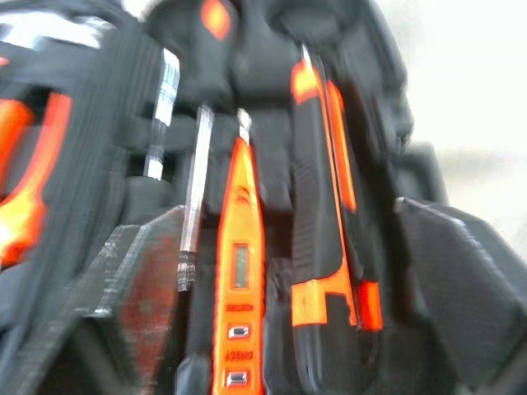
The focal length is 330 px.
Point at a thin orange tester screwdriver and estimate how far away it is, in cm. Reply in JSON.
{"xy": [236, 354], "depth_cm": 10.7}
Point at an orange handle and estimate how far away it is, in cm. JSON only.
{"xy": [22, 210], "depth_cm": 13.4}
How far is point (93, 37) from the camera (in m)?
0.19
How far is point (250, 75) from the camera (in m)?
0.17
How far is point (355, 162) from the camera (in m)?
0.14
